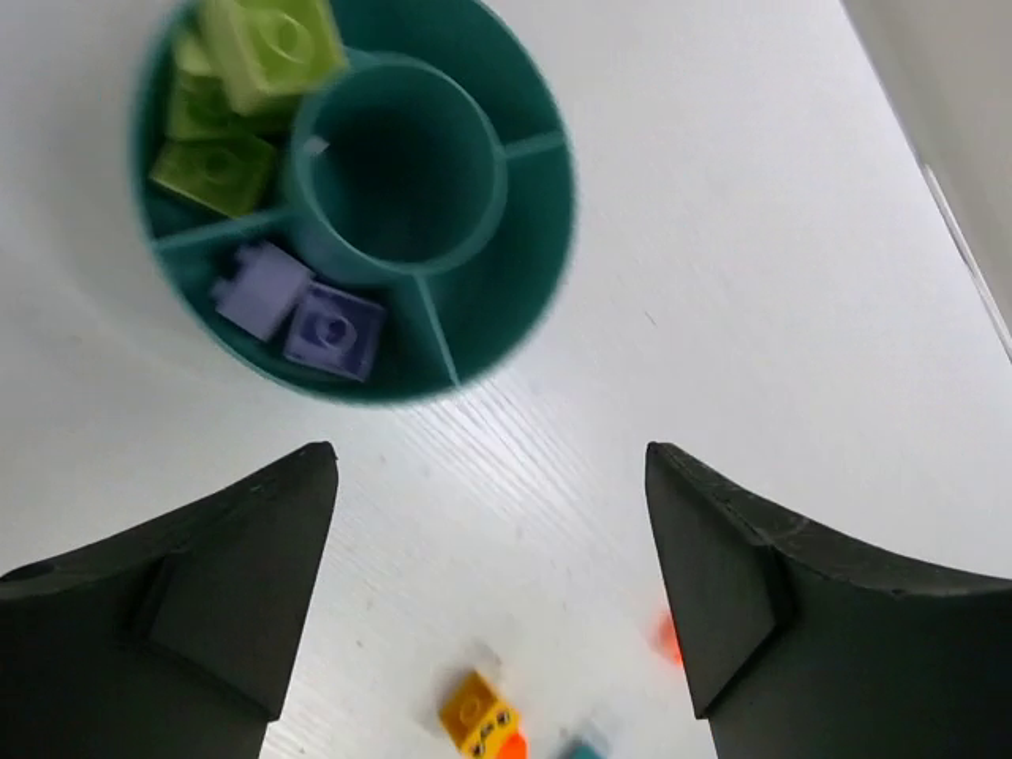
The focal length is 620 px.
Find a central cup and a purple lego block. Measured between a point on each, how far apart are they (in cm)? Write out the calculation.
Central cup: pixel (399, 162), depth ≈ 25.3 cm
Purple lego block: pixel (336, 324), depth ≈ 24.5 cm
Difference in the image plane ≈ 7.2 cm
Depth difference = 25.3 - 24.5 = 0.8 cm
Distance = √(difference in the image plane² + depth difference²) = √(7.2² + 0.8²) = 7.2 cm
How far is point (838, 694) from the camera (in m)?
0.065
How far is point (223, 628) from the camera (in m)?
0.093
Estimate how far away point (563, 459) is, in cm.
35.3
